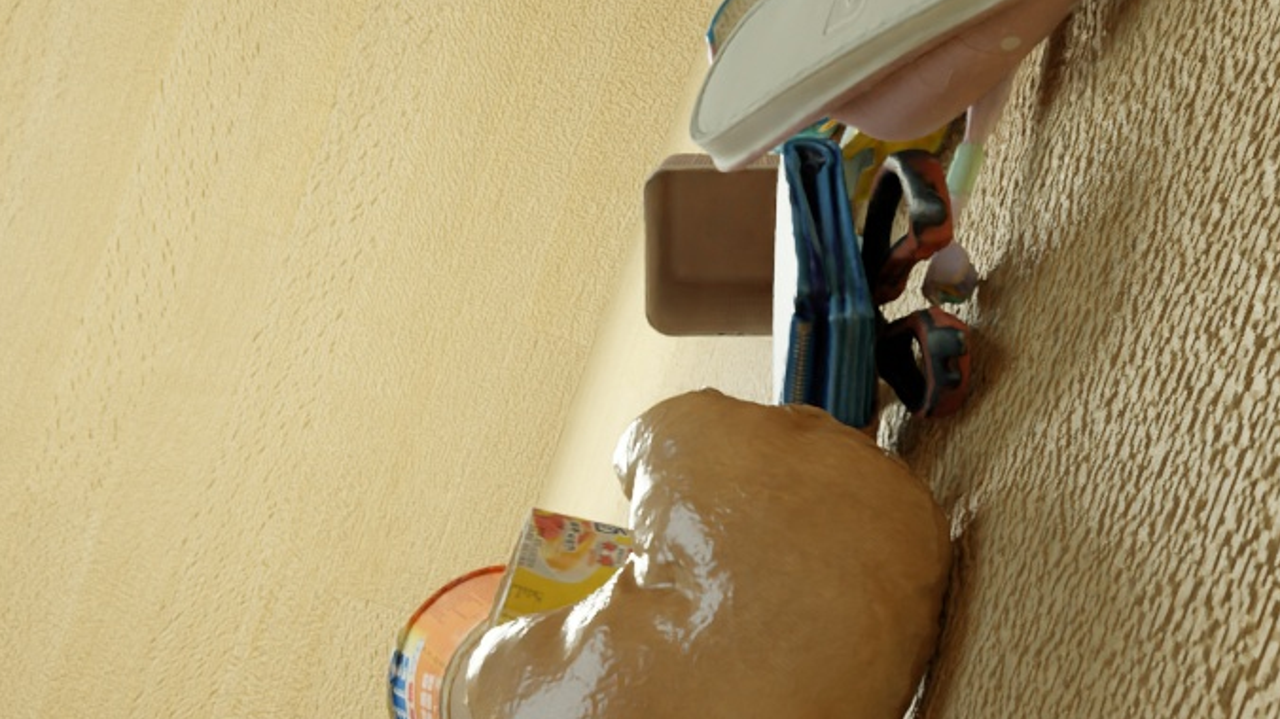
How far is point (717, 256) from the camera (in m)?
0.906
